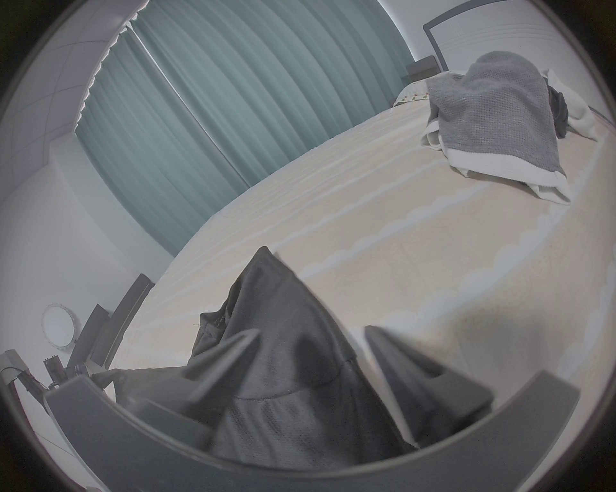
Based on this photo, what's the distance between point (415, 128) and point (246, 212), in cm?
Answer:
52.1 cm
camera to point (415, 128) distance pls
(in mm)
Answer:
284 mm
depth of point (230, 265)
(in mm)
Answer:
279 mm
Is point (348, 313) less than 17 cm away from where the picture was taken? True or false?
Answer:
true
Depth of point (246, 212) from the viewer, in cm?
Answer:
51.3 cm
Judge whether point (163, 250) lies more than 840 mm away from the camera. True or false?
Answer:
true
